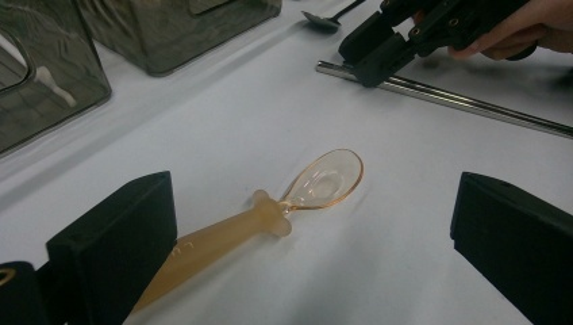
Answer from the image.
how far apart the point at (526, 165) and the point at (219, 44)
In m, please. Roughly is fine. It comes to 0.24 meters.
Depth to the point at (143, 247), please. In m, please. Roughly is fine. About 0.07 meters.
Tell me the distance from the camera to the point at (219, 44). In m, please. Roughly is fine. It's 0.24 meters away.
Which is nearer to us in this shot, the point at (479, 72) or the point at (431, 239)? Looks like the point at (431, 239).
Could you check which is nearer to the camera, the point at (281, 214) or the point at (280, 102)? That's the point at (281, 214).
